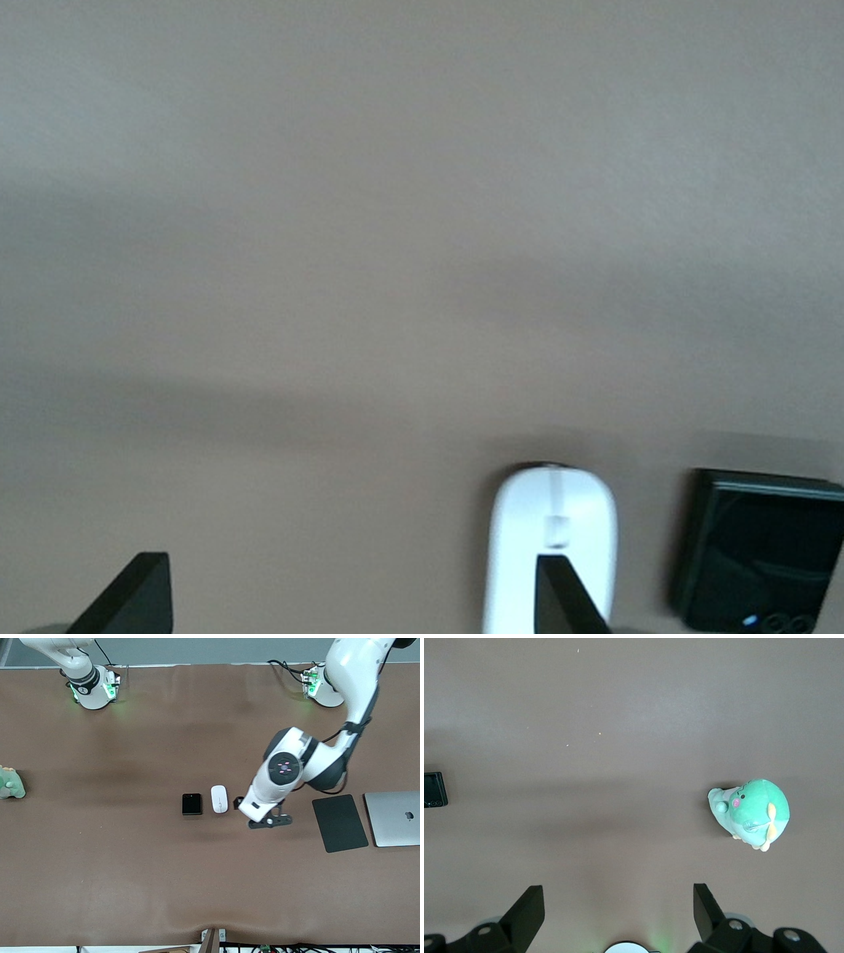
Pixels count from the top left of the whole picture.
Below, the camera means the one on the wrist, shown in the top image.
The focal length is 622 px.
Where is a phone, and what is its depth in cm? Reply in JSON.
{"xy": [762, 555], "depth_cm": 29.9}
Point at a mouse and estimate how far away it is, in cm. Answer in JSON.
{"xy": [518, 550], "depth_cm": 29.0}
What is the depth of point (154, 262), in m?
0.275
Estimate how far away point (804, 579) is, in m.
0.303
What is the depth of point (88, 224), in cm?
27.0
